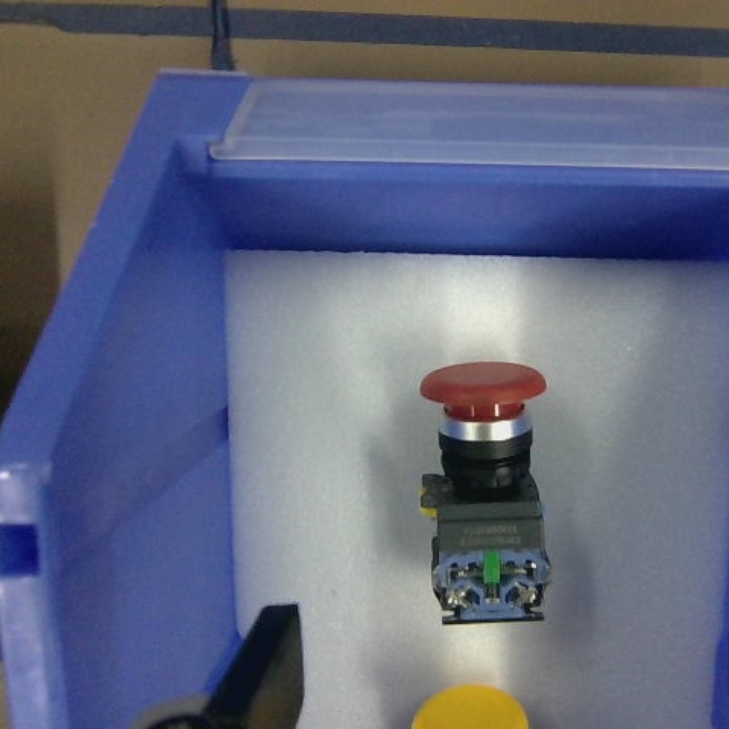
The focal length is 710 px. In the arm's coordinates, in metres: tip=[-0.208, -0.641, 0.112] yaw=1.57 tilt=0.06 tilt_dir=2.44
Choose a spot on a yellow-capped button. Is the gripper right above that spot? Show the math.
Yellow-capped button: at (462, 706)
Spot straight below the gripper: (495, 549)
Offset right in the picture: about -0.011 m
Offset up in the picture: about -0.064 m
Picture right, in the arm's axes = (cos(yaw), sin(yaw)) = (cos(1.57), sin(1.57)) = (0.001, 1.000)
Picture up, in the arm's axes = (-sin(yaw), cos(yaw)) = (-1.000, 0.001)
Move = offset right * picture right + offset up * picture up = -0.011 * (0.001, 1.000) + (-0.064) * (-1.000, 0.001) = (0.064, -0.011) m
New position = tip + move = (-0.208, -0.641) + (0.064, -0.011) = (-0.144, -0.652) m
Distance to move = sqrt(0.064^2 + (-0.011)^2) = 0.065 m
Lined up (within 0.02 m)? 0.065 >= 0.02, so no
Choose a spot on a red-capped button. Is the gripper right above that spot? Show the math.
Red-capped button: at (476, 391)
Spot straight below the gripper: (495, 549)
Offset right in the picture: about -0.005 m
Offset up in the picture: about 0.046 m
Picture right, in the arm's axes = (cos(yaw), sin(yaw)) = (cos(1.57), sin(1.57)) = (0.001, 1.000)
Picture up, in the arm's axes = (-sin(yaw), cos(yaw)) = (-1.000, 0.001)
Move = offset right * picture right + offset up * picture up = -0.005 * (0.001, 1.000) + 0.046 * (-1.000, 0.001) = (-0.046, -0.005) m
New position = tip + move = (-0.208, -0.641) + (-0.046, -0.005) = (-0.254, -0.646) m
Distance to move = sqrt((-0.046)^2 + (-0.005)^2) = 0.046 m
Lined up (within 0.02 m)? 0.046 >= 0.02, so no
